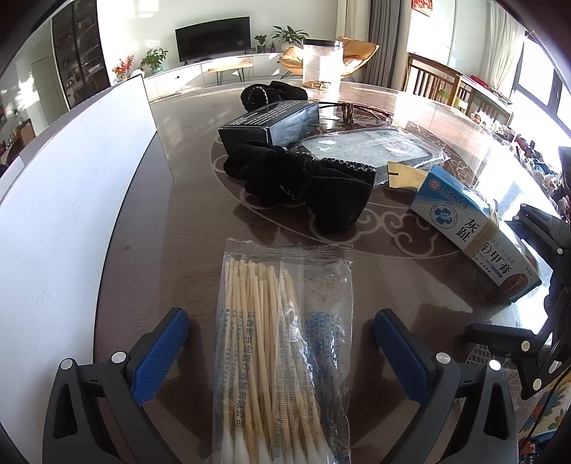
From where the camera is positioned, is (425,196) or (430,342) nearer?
(430,342)

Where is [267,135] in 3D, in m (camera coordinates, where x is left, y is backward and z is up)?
(0.010, -0.162, 0.089)

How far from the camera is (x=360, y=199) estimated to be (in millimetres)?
122

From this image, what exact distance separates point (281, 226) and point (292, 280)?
0.045 metres

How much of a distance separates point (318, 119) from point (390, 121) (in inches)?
5.15

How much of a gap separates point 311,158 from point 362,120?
0.656 feet

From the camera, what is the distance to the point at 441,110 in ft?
1.296

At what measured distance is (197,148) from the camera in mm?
215

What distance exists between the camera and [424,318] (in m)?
0.106

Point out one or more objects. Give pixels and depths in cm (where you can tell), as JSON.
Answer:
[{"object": "black velvet pouch", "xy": [303, 182], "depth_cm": 13.2}, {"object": "white board", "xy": [70, 199]}, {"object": "dark patterned table", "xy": [186, 221], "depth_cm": 15.1}, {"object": "grey bagged case", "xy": [364, 146], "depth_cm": 19.8}, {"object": "black box", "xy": [270, 121], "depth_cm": 16.6}]

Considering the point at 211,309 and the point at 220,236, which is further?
the point at 220,236

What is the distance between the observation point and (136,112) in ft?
0.613

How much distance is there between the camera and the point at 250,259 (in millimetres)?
126

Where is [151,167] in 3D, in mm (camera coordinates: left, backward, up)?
(142, -199, 84)

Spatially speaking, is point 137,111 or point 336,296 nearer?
point 336,296

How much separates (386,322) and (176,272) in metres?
0.124

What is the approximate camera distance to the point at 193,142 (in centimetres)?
22.5

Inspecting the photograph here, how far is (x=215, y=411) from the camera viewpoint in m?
0.079
